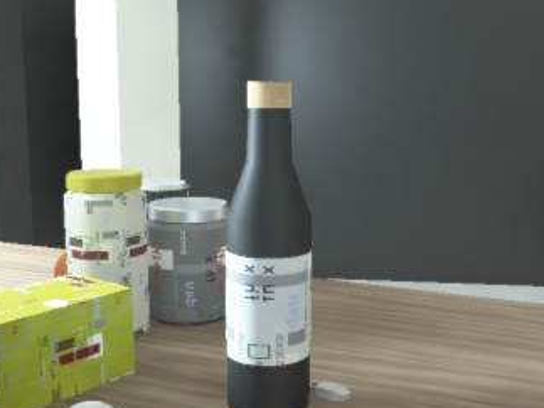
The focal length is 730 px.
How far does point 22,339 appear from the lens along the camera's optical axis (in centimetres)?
50.6

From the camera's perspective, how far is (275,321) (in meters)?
0.49

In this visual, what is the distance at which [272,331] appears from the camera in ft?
1.61

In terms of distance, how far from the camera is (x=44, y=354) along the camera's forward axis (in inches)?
20.53

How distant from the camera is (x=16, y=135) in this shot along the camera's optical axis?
2.36 m

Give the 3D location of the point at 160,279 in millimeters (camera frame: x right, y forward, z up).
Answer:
(-105, 695, -71)

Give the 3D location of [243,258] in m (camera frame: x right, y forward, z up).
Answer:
(-0.019, 0.490, -0.037)

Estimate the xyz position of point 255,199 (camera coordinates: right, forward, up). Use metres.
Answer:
(-0.011, 0.485, 0.003)

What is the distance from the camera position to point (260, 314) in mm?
491

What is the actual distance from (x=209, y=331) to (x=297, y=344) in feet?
0.67

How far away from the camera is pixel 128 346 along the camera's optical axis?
58.2 cm

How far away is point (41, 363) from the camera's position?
1.706 feet

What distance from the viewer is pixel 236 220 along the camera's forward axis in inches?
19.30
